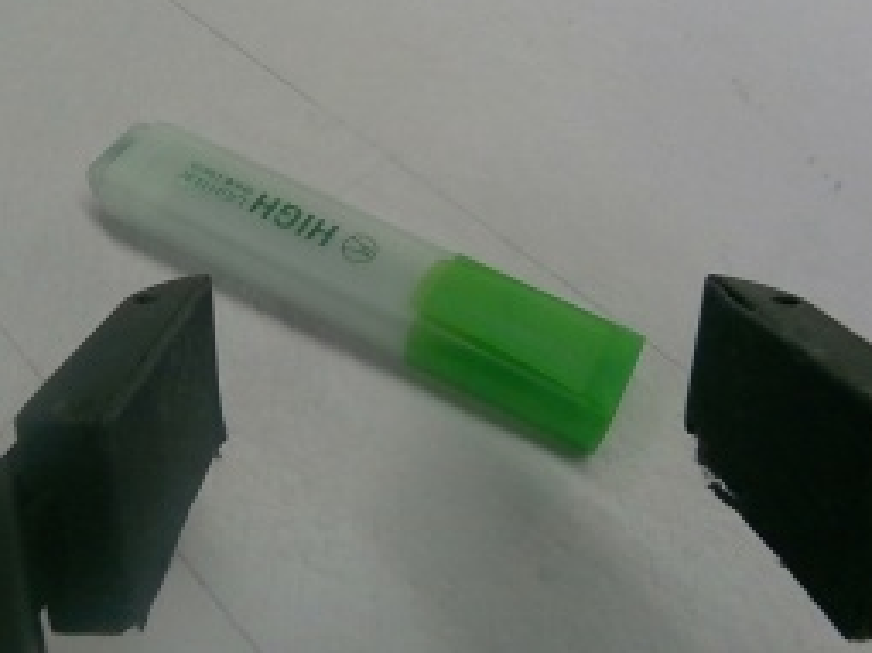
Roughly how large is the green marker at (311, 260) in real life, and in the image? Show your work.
True size: about 11.8 cm
Opposite edges: (96, 164), (620, 399)
Apparent size = sqrt((620 - 96)^2 + (399 - 164)^2) = 574 px
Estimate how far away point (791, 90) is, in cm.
20.1
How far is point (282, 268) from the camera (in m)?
0.148
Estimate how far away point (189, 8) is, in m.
0.216
